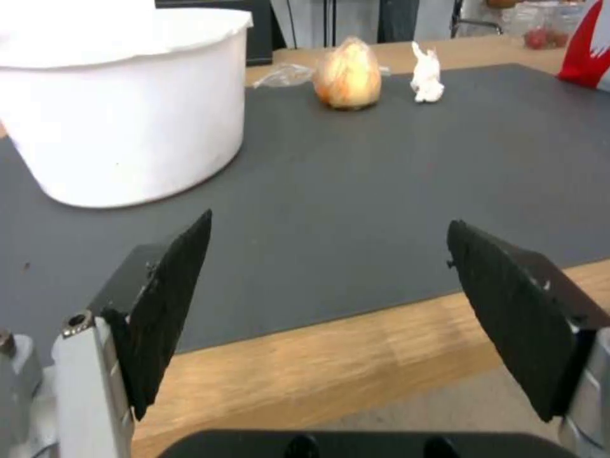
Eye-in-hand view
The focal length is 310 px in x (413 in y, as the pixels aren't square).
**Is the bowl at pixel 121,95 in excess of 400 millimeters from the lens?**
no

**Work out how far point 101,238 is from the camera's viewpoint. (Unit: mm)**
215 millimeters, roughly.

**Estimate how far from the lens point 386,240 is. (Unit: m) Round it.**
Approximately 0.21 meters.

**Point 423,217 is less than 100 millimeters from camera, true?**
no

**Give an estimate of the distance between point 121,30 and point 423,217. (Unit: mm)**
About 349 millimeters apart.

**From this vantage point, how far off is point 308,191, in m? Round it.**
Maybe 0.26 meters.

